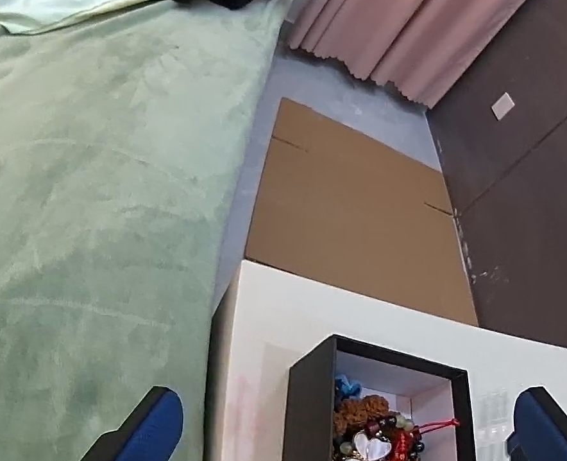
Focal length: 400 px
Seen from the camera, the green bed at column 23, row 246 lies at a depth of 21.9 cm.
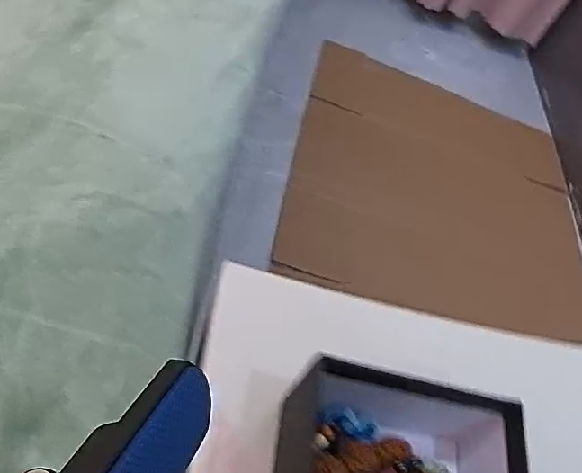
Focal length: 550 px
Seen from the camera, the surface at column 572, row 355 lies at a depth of 34.8 cm.
